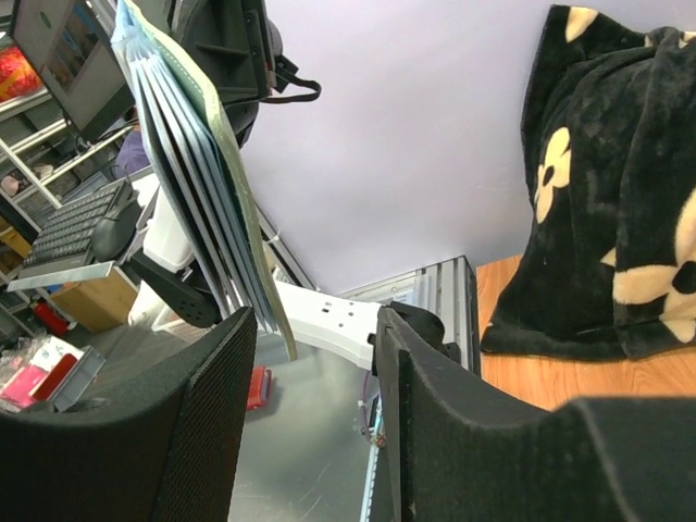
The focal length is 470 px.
Estimate depth: the spot at pixel column 12, row 202. Use centimeters. Answer: 373.7
Give me the depth of the spot at pixel column 384, row 194. Use centimeters. Answer: 77.9
I need the actual distance from the spot at pixel column 384, row 194 to the spot at pixel column 402, row 276, not the on-screen one. Use centimeters. Answer: 16.6
From this vantage point, how far off is the spot at pixel column 538, row 153 in centimeters? Answer: 61.6
Find the depth of the spot at pixel column 385, row 232. Use centimeters. Answer: 82.3
